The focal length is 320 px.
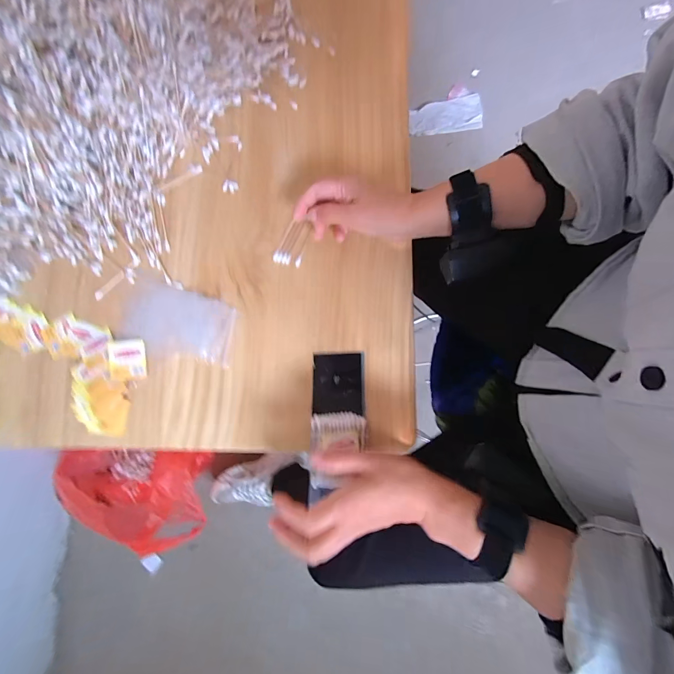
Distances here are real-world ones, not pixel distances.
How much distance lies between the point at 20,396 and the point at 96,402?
103mm

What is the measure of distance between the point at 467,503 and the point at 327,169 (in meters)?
0.404

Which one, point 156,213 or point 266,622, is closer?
point 156,213

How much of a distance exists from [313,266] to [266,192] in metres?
0.116

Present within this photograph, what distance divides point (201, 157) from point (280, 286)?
0.654ft

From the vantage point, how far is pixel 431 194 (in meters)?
0.308

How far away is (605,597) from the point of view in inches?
8.32

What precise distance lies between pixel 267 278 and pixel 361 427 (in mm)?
208

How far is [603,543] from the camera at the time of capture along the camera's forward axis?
9.25 inches

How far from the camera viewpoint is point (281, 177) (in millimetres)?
412

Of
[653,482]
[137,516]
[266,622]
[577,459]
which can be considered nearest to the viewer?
[653,482]

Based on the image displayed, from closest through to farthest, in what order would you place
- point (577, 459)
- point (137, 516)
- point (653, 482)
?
point (653, 482)
point (577, 459)
point (137, 516)

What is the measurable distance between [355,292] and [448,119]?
3.007 feet

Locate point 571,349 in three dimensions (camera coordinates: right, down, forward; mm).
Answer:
(209, 11, 289)

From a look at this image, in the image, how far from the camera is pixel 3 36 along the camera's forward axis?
1.194 feet

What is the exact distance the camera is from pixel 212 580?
133.1cm

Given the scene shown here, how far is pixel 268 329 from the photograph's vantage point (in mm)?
383

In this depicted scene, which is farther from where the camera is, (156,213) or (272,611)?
(272,611)

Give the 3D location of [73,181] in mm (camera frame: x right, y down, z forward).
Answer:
(-311, -184, 383)

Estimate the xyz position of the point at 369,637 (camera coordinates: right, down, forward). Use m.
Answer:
(0.107, 0.993, 1.075)

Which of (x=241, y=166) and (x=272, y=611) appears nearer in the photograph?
(x=241, y=166)

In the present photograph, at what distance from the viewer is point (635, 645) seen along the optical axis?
0.198 m

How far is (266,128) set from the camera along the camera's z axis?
430 millimetres
